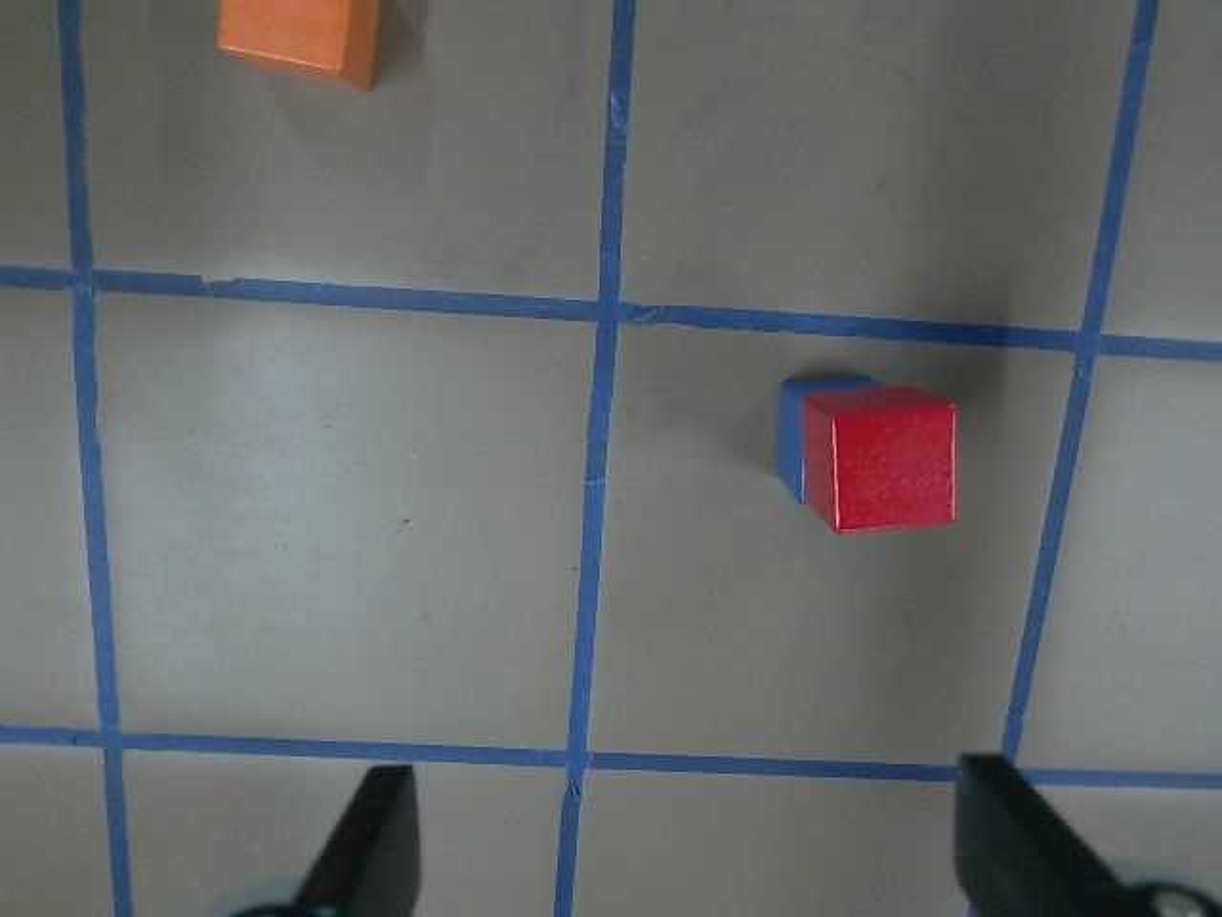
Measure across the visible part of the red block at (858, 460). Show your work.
Physical span ~ 6.0 cm
Endpoints: (806, 463), (953, 455)
Span in pixels = sqrt((953 - 806)**2 + (463 - 455)**2) = 147 px
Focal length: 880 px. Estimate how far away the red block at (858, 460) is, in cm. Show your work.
Distance = focal length * physical span / span in pixels = 880 * 6.0 / 147 = 35.9 cm
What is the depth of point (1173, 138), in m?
0.416
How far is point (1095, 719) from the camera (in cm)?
48.5
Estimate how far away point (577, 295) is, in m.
0.422
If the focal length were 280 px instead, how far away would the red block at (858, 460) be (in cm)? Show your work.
Distance = focal length * physical span / span in pixels = 280 * 6.0 / 147 = 11.4 cm
